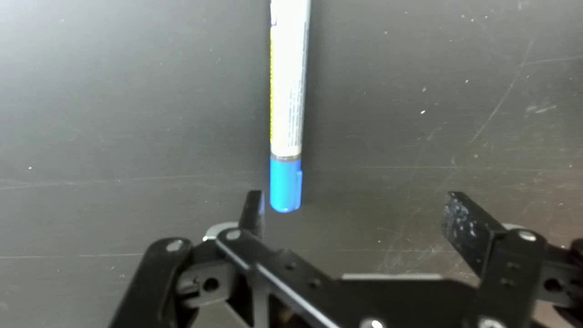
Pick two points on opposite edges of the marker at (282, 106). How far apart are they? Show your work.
Actual size ~ 1.9 cm
Edges: (270, 106), (304, 106)
Size in the image = 304 - 270 = 34 px
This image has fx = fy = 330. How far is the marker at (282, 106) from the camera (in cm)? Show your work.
Depth = focal length * actual size / size in the image = 330 * 1.9 / 34 = 18.4 cm
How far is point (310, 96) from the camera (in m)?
0.191
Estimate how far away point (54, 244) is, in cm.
22.8
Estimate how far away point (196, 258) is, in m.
0.111
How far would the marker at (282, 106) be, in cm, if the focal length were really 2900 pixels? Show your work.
Depth = focal length * actual size / size in the image = 2900 * 1.9 / 34 = 162.1 cm
